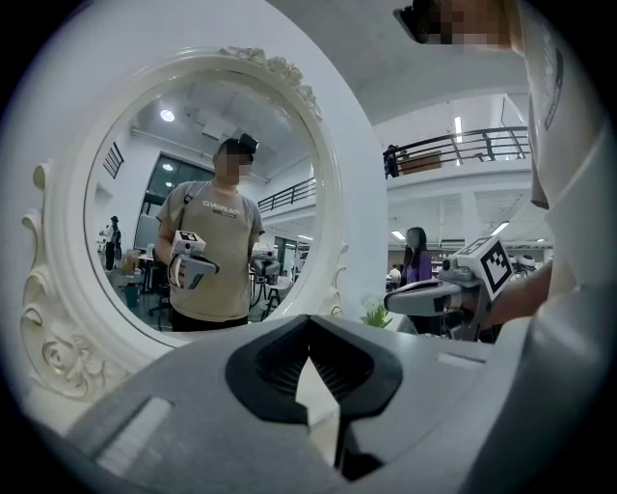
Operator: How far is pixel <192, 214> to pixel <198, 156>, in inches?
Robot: 250.2 inches.
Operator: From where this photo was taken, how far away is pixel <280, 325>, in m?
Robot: 0.088 meters.
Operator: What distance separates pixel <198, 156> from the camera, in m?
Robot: 4.353 meters.
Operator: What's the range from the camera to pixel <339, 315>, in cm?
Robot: 39.0 centimeters.
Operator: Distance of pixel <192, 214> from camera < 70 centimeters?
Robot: Yes.
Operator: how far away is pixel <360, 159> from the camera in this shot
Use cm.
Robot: 56.5 centimeters.
